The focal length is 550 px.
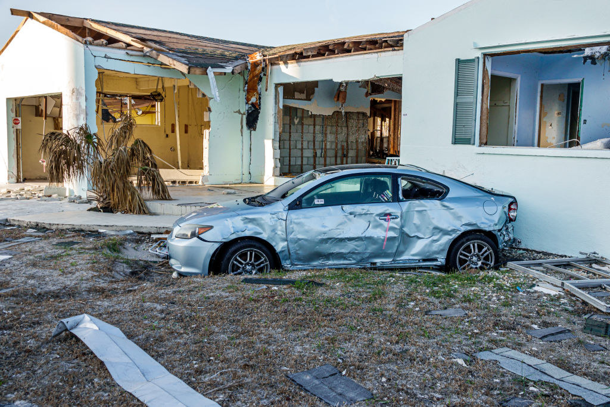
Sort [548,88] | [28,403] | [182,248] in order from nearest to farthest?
[28,403] < [182,248] < [548,88]

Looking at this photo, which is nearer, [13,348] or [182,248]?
[13,348]

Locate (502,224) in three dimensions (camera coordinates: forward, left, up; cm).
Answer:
(695, -250, -27)

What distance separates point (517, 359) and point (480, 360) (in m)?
0.30

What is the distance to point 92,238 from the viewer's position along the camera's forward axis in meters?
8.68

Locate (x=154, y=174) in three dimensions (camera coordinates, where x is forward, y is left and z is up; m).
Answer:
(11.19, 3.07, 0.58)

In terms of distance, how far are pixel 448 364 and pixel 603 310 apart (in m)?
2.16

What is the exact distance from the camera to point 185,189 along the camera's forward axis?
45.3 feet

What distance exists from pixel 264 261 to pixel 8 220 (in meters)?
6.25

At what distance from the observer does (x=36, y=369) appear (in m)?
3.89

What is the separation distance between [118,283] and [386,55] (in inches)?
303

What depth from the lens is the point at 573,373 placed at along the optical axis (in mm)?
3951

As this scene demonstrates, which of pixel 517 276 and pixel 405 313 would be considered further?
pixel 517 276

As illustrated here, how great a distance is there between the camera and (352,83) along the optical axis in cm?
1762

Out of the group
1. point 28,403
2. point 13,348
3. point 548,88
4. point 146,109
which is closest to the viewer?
point 28,403

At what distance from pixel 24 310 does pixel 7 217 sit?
5.84m

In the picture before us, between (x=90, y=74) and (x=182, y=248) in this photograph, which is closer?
(x=182, y=248)

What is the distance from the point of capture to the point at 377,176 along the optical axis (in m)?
6.88

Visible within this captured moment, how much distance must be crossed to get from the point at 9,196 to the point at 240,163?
5956 mm

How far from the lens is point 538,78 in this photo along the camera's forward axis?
12.2 meters

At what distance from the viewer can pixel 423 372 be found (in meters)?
3.93

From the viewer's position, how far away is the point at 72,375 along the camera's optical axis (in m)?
3.77

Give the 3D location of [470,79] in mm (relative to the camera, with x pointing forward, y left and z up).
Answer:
(9234, -2781, 2085)
